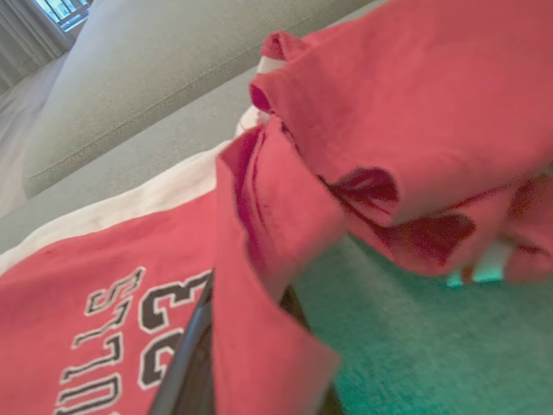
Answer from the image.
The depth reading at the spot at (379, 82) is 14.7 centimetres.
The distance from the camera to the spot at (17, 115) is 214.9 centimetres.
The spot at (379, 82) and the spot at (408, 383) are 11.1 centimetres apart.
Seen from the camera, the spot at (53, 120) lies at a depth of 47.4 centimetres.
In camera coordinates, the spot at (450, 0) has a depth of 15.8 centimetres.
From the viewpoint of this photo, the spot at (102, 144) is 43.0 centimetres away.
